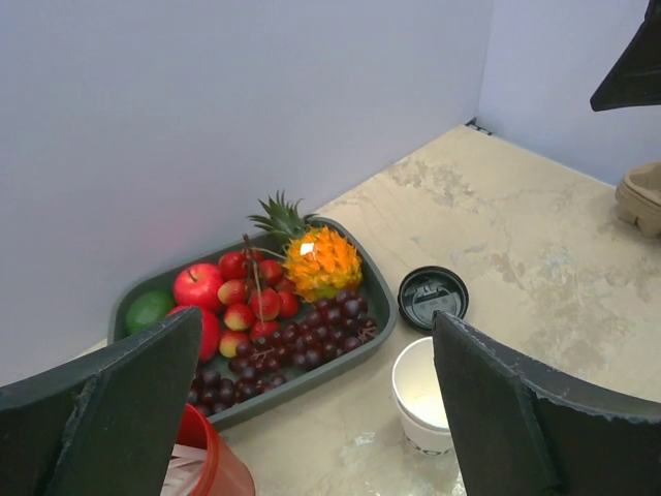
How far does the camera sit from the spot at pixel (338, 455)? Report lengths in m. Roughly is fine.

0.45 metres

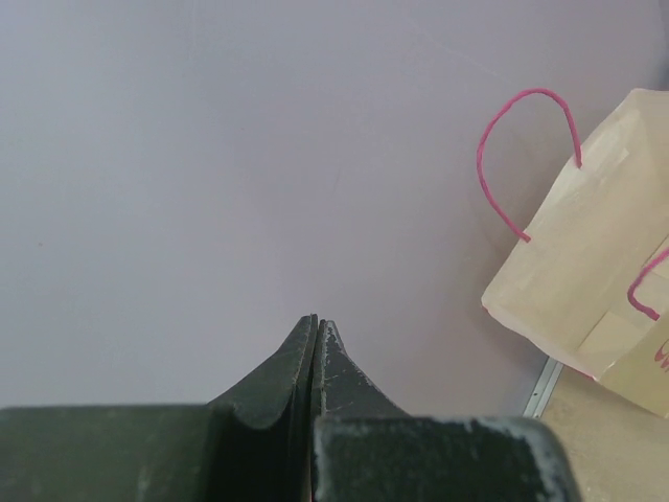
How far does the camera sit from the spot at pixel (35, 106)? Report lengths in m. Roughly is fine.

0.17 metres

